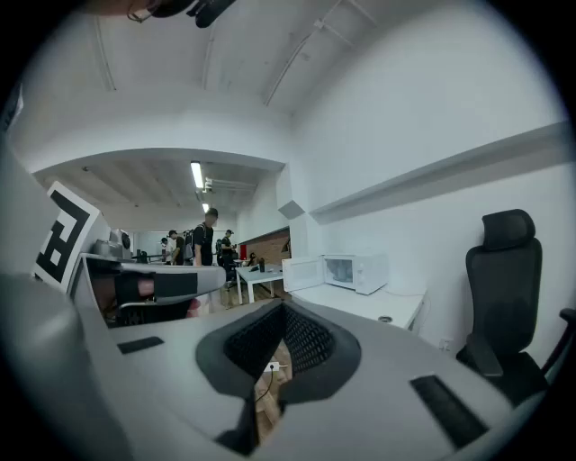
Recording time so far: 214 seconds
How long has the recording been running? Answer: 214 seconds
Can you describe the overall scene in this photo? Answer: A wide-angle camera looks across a white-walled indoor workspace, with part of the gripper or its mount in the foreground. A microwave with its door open sits on a white table and a black chair stands to the right. Several people in dark clothes are in the background, beneath a bright ceiling light.
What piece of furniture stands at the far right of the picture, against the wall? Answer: A black office chair
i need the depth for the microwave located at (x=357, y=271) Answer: 78.4 cm
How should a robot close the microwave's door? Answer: Push the open door gently on its outer edge, swinging it on its hinge until it shuts.
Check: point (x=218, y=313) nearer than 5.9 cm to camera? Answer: no
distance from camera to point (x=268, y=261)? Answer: 295.0 cm
